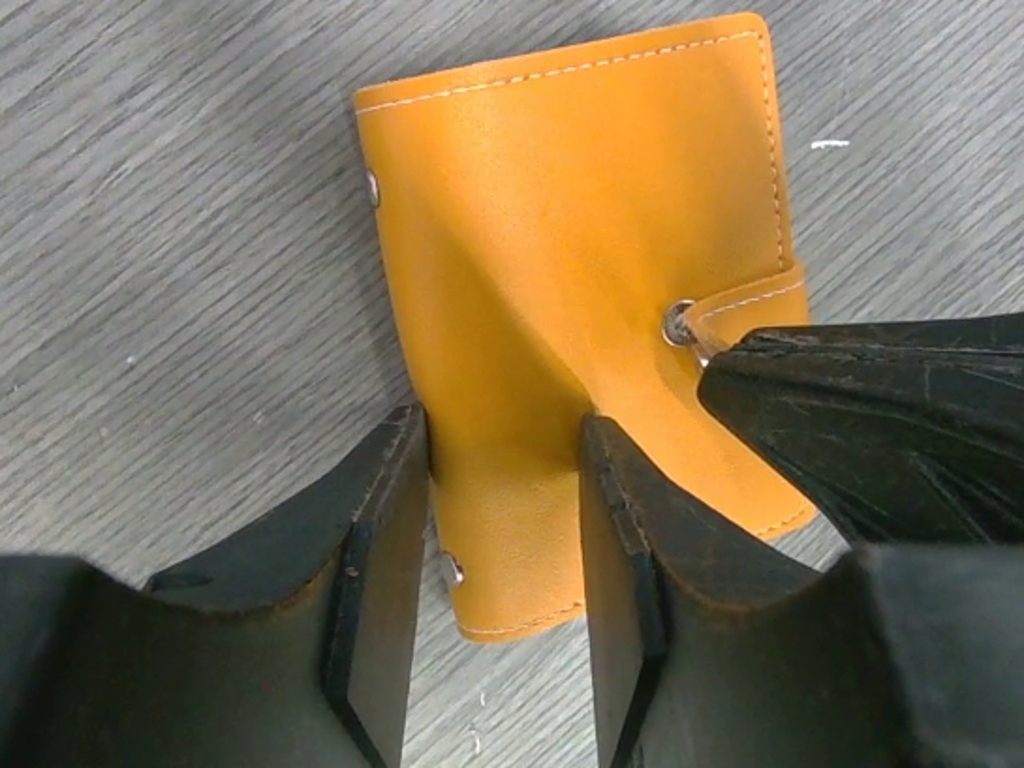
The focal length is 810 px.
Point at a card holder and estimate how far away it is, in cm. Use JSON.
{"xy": [579, 293], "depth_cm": 14.2}
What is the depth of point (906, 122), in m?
0.177
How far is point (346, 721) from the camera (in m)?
0.070
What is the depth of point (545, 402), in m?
0.144
